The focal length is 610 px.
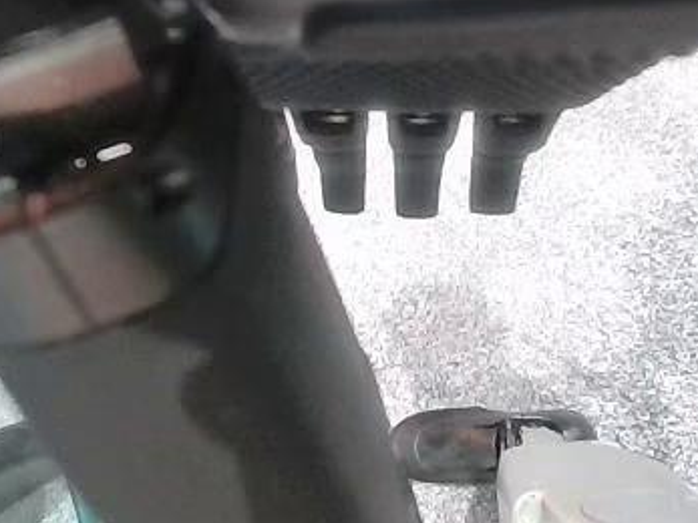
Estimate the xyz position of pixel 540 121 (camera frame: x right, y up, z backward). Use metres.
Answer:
(0.050, 0.037, -0.157)

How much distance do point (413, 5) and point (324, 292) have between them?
33 millimetres

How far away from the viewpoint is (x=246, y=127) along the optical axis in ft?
0.202

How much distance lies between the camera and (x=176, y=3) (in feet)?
0.190

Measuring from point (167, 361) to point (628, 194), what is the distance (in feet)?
2.001

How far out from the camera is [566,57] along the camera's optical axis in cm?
7.1

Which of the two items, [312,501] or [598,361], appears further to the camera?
[598,361]

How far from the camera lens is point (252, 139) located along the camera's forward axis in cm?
6.2

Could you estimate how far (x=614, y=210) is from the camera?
588 mm

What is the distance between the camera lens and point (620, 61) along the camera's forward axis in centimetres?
7.1

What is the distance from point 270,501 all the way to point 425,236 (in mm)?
547

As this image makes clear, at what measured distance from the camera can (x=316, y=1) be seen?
61 mm

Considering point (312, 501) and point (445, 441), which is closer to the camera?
point (312, 501)

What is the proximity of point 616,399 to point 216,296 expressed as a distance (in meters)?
0.577

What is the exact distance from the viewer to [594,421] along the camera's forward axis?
0.558 metres

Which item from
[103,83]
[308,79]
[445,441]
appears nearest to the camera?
[103,83]

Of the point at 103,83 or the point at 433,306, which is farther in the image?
the point at 433,306

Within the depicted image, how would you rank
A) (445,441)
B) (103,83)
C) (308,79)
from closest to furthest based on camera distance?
(103,83), (308,79), (445,441)

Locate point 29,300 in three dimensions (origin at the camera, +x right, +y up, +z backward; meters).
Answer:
(-0.028, -0.003, -0.053)

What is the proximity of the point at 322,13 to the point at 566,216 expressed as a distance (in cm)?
57.4

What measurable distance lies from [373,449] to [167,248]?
0.047 metres

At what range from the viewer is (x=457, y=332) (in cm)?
58.8

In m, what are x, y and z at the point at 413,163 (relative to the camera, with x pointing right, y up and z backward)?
(0.022, 0.034, -0.205)
